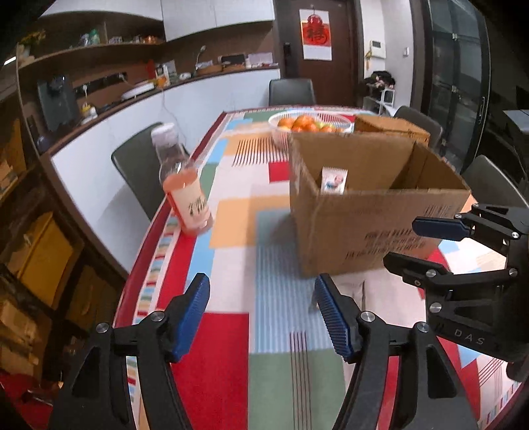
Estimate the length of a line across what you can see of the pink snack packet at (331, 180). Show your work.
Actual span ≈ 3.7 cm
Opposite edges: (321, 179), (346, 182)
Apparent span = √((346 - 321)² + (182 - 179)²) = 25 px
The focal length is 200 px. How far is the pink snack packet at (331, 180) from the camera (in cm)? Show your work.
Distance = focal length × actual span / apparent span = 200 × 3.7 / 25 = 29.6 cm
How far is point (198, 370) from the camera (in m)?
0.192
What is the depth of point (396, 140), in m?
0.257
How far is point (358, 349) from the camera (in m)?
0.061
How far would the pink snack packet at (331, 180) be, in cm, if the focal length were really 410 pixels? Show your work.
Distance = focal length × actual span / apparent span = 410 × 3.7 / 25 = 60.7 cm
